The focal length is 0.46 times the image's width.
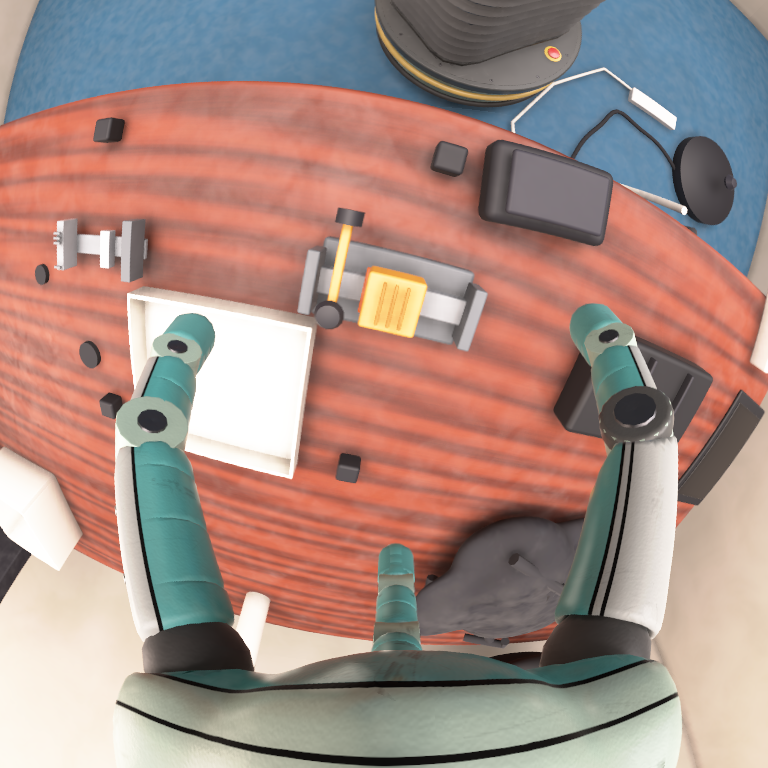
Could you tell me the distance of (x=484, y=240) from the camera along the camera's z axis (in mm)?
326

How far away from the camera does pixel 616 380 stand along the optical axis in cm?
7.5

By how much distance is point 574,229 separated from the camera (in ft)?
0.89

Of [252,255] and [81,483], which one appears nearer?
[252,255]

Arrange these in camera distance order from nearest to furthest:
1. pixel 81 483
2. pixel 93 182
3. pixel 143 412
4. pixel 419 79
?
pixel 143 412
pixel 93 182
pixel 81 483
pixel 419 79

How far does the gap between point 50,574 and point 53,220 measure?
1300 mm

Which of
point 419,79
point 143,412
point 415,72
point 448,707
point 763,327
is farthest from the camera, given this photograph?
point 419,79

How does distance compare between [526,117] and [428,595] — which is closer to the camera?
[428,595]

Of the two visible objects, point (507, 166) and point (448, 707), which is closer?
point (448, 707)

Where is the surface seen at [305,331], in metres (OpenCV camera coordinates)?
(-0.077, -0.051, 0.340)

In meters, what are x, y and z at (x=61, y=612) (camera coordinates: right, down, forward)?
(-1.107, 0.784, 0.672)

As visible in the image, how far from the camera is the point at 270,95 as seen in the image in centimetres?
25.6

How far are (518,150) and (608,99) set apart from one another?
112.3 cm

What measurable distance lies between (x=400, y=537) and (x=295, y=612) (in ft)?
1.29

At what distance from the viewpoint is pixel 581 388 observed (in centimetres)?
35.8

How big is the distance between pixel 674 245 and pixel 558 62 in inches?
27.25

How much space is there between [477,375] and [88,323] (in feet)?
1.70

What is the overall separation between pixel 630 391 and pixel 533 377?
0.35 m

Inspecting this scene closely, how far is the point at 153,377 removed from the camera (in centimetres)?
7.8

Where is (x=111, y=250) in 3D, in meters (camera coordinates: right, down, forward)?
(-0.312, -0.153, 0.304)

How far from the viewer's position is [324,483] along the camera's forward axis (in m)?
0.48

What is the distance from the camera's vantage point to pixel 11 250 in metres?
0.30

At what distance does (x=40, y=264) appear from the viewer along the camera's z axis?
31.6cm
